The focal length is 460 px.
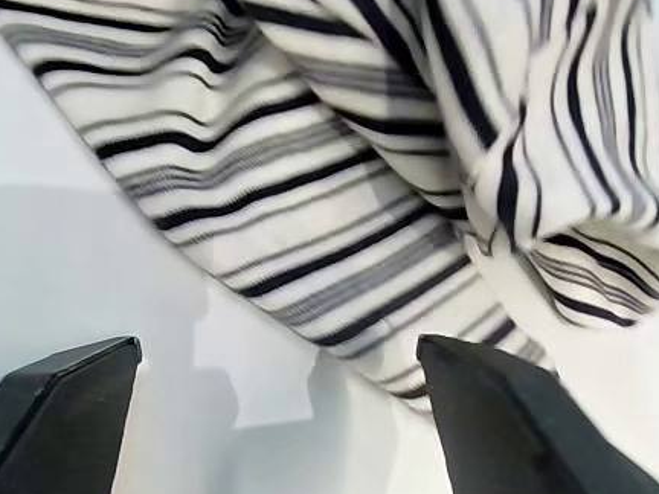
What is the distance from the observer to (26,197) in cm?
10.7

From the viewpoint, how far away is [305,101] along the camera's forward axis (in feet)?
0.433

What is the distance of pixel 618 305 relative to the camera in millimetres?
166

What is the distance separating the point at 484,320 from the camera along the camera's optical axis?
143mm

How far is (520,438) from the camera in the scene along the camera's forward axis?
6.3cm

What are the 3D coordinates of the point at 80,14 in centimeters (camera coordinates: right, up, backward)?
(-6.3, 5.8, -12.2)

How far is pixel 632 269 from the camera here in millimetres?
162

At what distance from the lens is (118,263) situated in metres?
0.111

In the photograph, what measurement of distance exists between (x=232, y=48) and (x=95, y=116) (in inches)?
1.60

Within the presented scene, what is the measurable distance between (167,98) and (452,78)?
6.9 centimetres

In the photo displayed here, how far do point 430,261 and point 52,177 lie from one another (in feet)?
0.337

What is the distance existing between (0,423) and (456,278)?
11.9 cm

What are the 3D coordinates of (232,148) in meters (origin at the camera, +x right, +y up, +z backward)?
(-0.025, 0.025, -0.124)

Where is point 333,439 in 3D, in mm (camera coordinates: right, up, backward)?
(1, -51, -118)

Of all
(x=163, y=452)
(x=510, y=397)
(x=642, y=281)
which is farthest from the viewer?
(x=642, y=281)

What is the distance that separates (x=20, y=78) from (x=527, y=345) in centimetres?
16.0

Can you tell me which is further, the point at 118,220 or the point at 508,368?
the point at 118,220

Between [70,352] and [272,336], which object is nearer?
[70,352]

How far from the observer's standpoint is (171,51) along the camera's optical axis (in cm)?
12.7

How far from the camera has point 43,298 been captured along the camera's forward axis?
0.100m

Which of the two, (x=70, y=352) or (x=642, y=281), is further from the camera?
(x=642, y=281)

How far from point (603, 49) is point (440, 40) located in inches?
2.14

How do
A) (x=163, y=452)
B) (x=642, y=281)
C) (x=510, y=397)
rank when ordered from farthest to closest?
(x=642, y=281) → (x=163, y=452) → (x=510, y=397)
